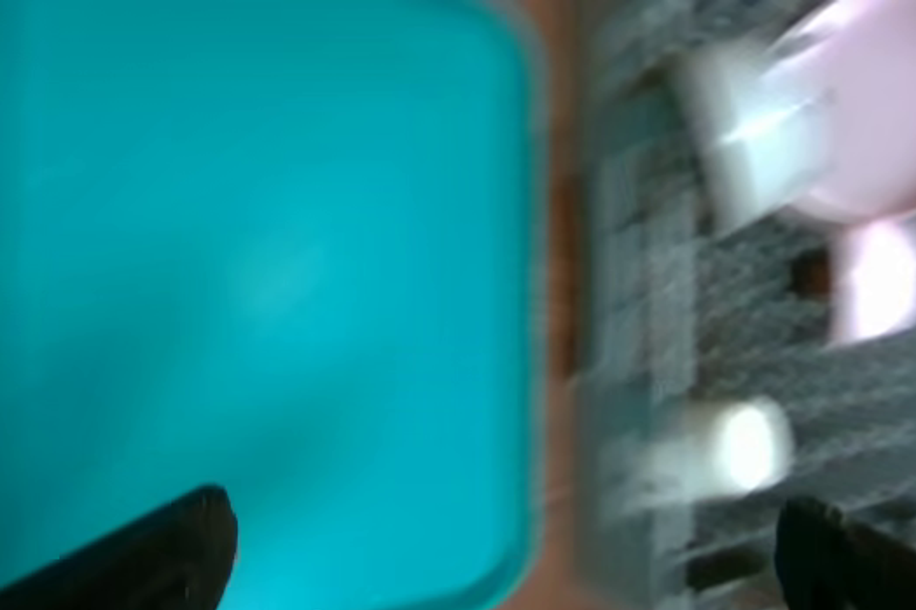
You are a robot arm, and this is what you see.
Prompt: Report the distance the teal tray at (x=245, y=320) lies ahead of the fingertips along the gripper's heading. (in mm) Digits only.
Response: 216

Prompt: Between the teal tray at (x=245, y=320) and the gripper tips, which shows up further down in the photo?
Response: the gripper tips

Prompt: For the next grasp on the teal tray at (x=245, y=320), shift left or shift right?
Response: left

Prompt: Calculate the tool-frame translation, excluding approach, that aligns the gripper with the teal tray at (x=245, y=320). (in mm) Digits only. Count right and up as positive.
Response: [-149, -71]

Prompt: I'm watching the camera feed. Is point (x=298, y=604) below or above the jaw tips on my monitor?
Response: below

